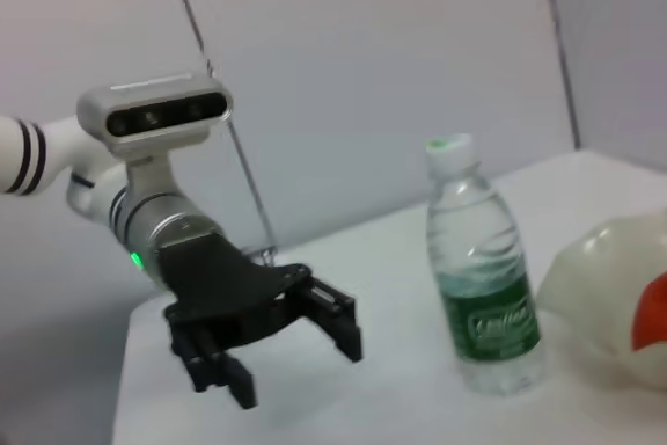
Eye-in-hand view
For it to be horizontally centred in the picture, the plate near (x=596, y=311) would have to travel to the left.
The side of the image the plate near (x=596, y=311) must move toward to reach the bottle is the left.
